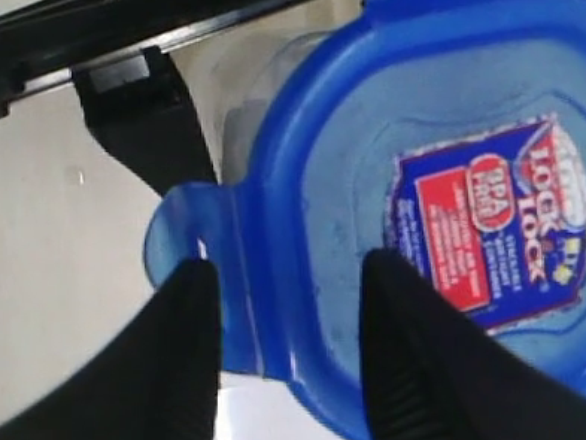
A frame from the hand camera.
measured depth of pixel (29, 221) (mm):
269
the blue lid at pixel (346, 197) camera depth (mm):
125
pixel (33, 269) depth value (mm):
275
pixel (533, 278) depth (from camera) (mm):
140
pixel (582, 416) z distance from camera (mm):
72
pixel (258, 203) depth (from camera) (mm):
121
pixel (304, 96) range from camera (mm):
117
